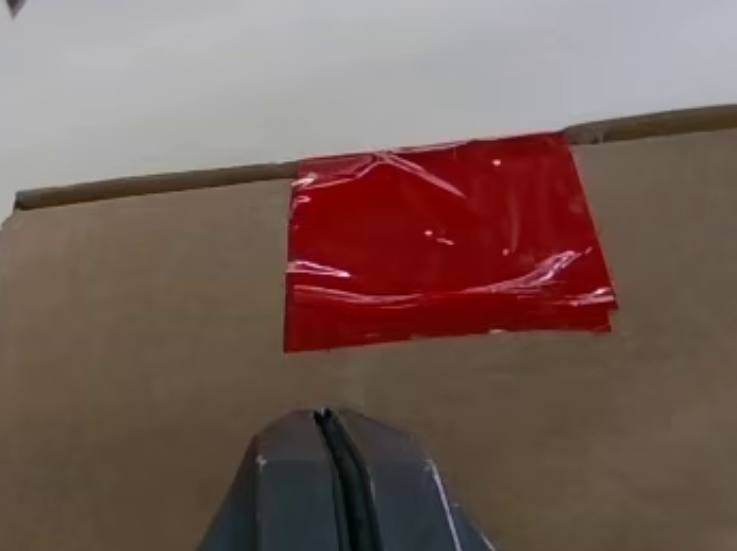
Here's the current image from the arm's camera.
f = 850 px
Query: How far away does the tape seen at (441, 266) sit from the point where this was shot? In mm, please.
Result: 119
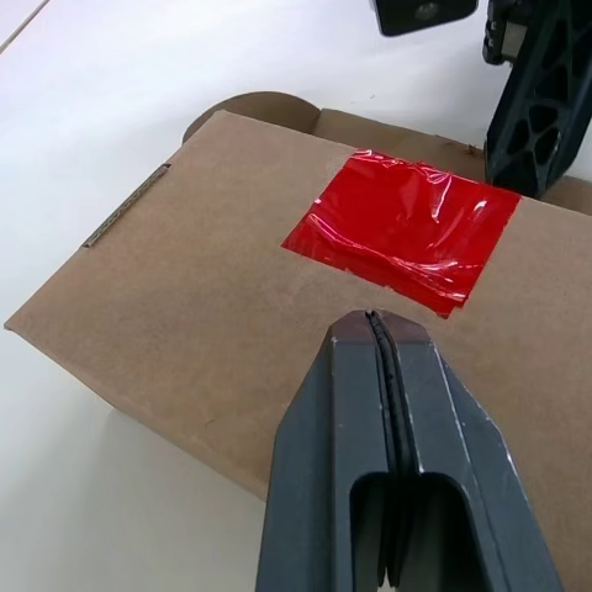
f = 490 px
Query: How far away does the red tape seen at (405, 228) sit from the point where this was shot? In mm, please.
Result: 120
